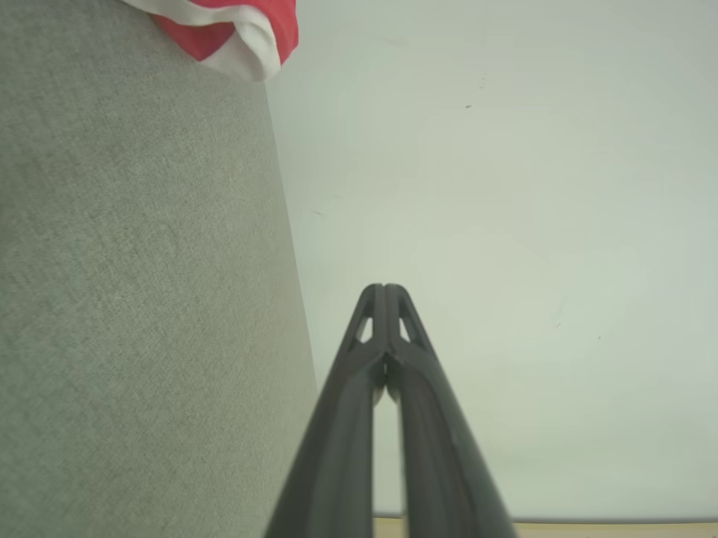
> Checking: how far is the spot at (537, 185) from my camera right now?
59.3 cm, roughly.
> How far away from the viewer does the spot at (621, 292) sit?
Looks like 70.6 cm.
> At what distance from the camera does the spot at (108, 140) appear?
It's about 15.5 cm away.
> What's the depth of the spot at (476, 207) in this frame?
62.4 cm from the camera.
